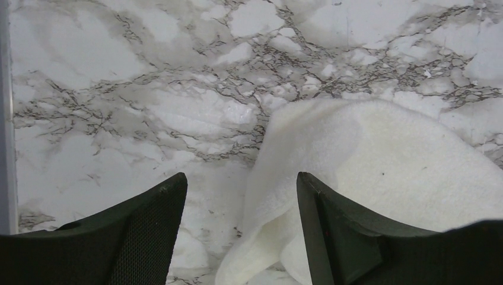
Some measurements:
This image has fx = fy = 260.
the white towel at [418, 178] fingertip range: 9.6 inches
